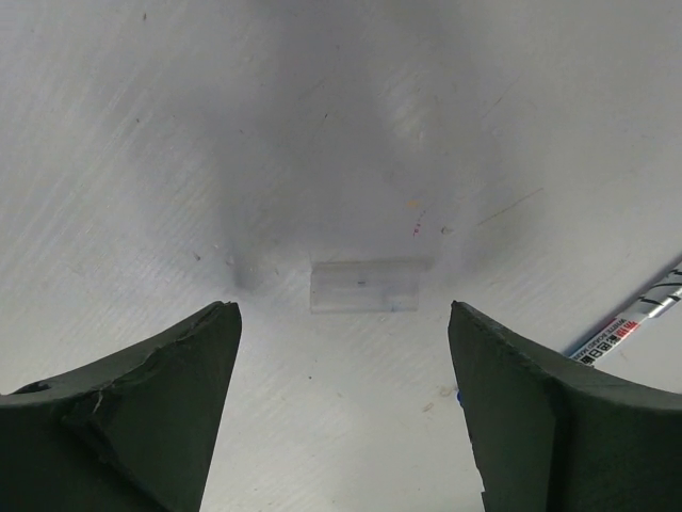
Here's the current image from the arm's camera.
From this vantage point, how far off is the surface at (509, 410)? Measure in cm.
around 9.2 centimeters
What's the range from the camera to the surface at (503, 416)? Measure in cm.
around 9.6 centimeters
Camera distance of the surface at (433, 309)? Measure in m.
around 0.166 meters
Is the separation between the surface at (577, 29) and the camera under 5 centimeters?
no
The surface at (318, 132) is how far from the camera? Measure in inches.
around 5.1 inches
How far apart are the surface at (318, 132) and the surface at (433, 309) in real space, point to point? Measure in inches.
around 3.2 inches
